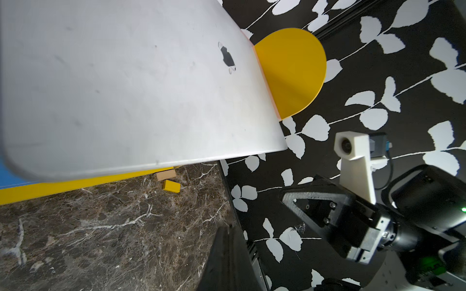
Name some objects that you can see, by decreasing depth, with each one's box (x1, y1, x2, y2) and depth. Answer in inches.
- wooden block: [163, 180, 181, 193]; 21.3 in
- wooden block: [156, 169, 176, 181]; 21.3 in
- yellow board: [255, 28, 326, 120]; 15.1 in
- silver laptop: [0, 0, 287, 181]; 2.3 in

